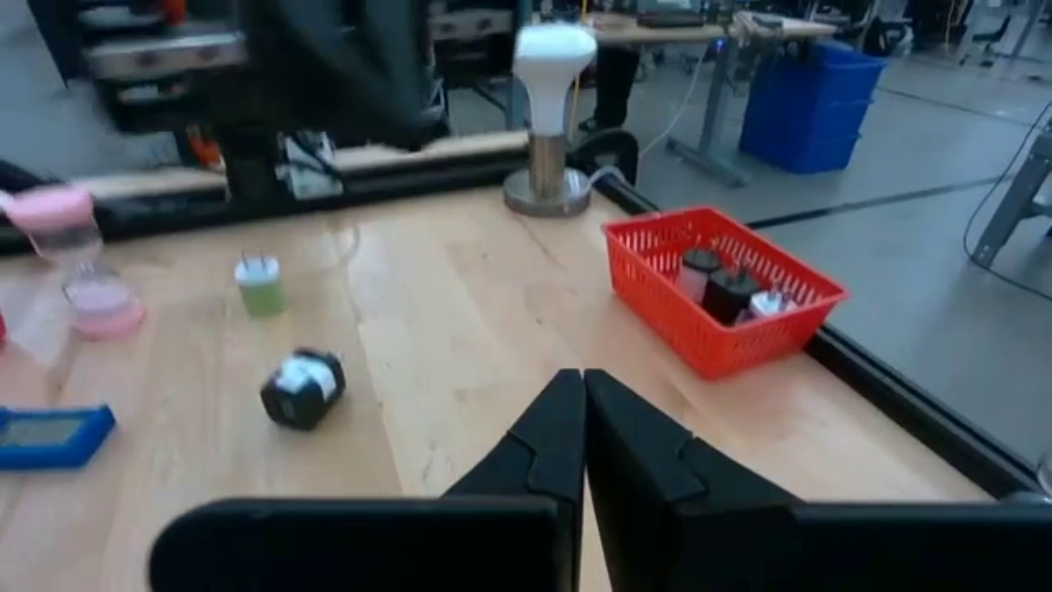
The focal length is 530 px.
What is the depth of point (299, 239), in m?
0.52
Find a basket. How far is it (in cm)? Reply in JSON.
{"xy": [720, 351], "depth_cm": 33.6}
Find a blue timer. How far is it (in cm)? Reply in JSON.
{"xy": [53, 438], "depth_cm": 29.5}
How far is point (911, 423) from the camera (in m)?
0.33
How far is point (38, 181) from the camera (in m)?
0.46
